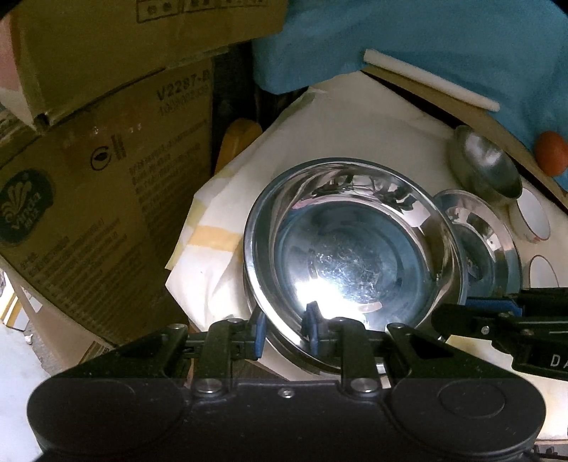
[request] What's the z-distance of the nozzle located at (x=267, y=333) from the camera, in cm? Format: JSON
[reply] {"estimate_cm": null}
[request] Do you think point (x=137, y=181) or point (x=255, y=161) is closer to the camera? Format: JSON
[reply] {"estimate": "point (x=137, y=181)"}
[request] Need depth of the pale cloth-covered table located at (x=355, y=121) from the camera. Answer in cm. Format: JSON
[reply] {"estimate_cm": 26.8}
[request] Estimate the distance from the camera to the shiny steel bowl located at (x=350, y=256). Answer in cm. Format: JSON
[reply] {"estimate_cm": 16.8}
